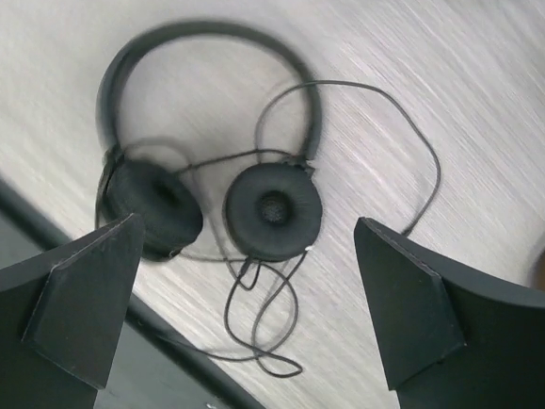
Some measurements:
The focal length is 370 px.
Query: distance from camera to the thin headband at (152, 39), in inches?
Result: 11
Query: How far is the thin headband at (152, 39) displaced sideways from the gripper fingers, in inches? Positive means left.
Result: 3
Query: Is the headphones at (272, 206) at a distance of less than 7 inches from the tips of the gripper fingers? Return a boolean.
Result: True
